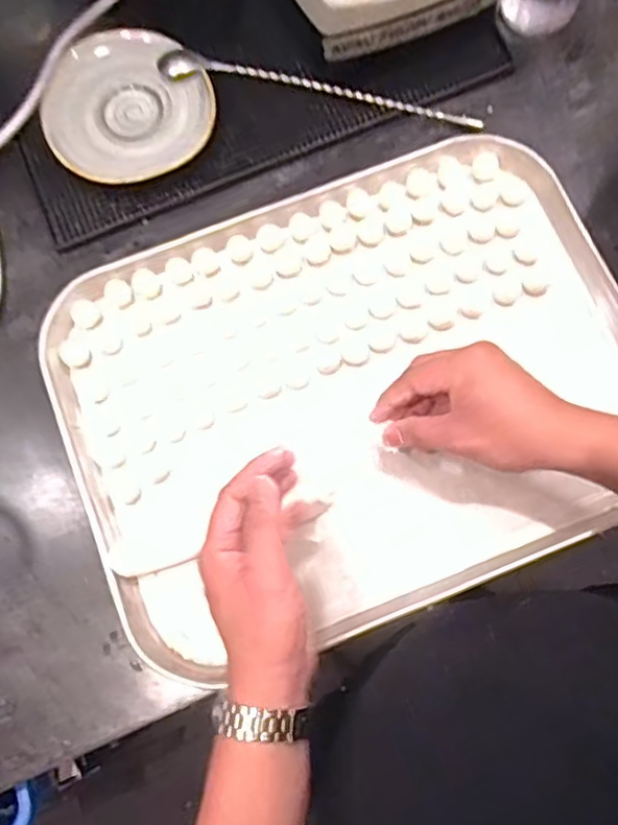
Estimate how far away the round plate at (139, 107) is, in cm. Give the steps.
Opposite edges: (38, 109), (217, 109)
True size across the line of sight ~ 15.8 cm
Size in pixels = 217 - 38 = 179 px
Focal length ~ 630 px
Distance = focal length * true size / size in pixels = 630 * 15.8 / 179 = 55.6 cm
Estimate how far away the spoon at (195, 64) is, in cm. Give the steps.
Opposite edges: (158, 66), (481, 120)
True size across the line of sight ~ 29.3 cm
Size in pixels = sqrt((481 - 158)**2 + (120 - 66)**2) = 327 px
Distance = focal length * true size / size in pixels = 630 * 29.3 / 327 = 56.4 cm
